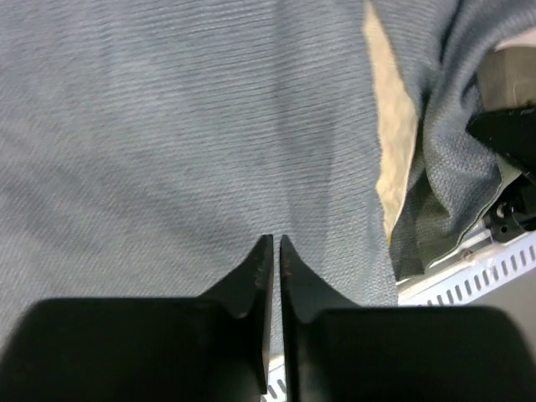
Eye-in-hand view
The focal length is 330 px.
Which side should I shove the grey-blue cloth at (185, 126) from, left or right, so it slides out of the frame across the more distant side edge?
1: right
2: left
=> 2: left
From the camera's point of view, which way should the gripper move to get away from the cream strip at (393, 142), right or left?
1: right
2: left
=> 2: left
